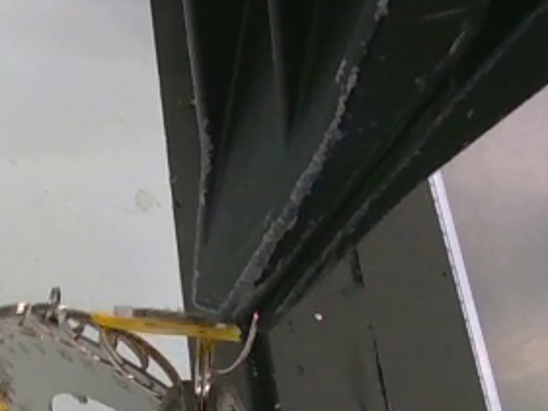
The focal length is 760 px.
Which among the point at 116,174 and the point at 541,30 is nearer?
the point at 541,30

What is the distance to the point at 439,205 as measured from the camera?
47.4cm

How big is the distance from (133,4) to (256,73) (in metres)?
0.391

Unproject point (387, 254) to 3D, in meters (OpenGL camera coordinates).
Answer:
(0.064, -0.029, -0.443)

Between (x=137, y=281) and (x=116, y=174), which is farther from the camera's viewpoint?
(x=116, y=174)

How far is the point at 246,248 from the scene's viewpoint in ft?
0.395

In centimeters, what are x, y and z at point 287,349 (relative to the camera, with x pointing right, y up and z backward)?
(0.7, -7.6, -39.6)

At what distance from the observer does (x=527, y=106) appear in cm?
54.1

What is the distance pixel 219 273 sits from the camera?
0.127m

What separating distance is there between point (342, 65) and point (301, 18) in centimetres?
1.3

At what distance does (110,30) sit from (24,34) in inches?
2.03

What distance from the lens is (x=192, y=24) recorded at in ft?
0.437

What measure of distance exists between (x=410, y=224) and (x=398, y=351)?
0.082 metres

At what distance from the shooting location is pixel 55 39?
1.506ft

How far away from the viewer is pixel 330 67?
10.3 centimetres

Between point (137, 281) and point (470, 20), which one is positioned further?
point (137, 281)

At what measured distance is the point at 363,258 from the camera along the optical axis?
437 mm

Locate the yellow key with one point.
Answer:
[162,324]
